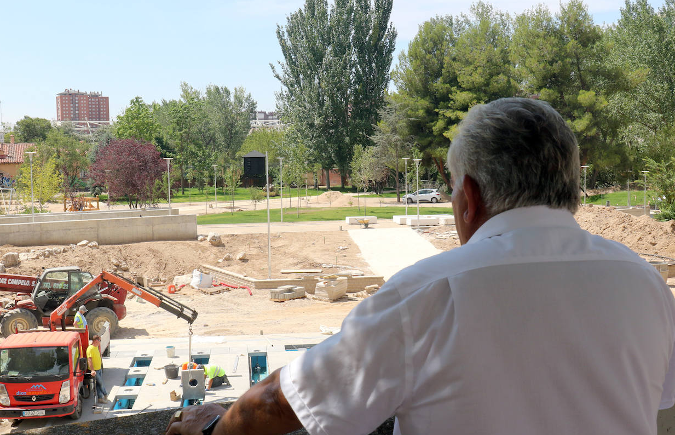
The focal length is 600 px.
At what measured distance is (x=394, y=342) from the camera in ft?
3.74

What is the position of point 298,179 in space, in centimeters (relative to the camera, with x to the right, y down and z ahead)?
(-322, -315, 4971)

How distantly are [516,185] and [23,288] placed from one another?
18339mm

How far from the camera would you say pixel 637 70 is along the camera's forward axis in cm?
4351

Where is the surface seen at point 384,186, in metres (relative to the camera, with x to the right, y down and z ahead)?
(4.72, -3.11, 60.61)

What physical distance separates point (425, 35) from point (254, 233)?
91.8ft

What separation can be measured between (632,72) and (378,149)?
19899 mm

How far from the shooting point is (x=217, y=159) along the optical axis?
7161 centimetres

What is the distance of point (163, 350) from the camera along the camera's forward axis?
1514cm

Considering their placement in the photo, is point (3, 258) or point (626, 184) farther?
point (626, 184)

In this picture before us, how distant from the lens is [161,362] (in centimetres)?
1431

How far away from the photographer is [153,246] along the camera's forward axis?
27340mm

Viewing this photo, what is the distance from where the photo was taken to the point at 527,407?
117 cm

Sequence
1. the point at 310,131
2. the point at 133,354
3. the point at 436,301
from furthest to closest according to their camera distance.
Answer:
the point at 310,131 → the point at 133,354 → the point at 436,301

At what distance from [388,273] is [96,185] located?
3460cm

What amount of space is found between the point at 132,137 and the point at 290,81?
17.1 metres

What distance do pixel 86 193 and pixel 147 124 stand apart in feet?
32.8

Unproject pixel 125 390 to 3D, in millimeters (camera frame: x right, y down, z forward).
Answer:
(-4461, 3636, 12598)

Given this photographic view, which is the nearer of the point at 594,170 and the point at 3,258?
the point at 3,258

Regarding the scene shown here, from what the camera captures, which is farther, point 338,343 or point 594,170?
point 594,170

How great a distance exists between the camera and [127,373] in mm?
13576

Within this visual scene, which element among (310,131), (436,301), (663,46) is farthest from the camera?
(310,131)

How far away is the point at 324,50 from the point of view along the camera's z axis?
57546 millimetres
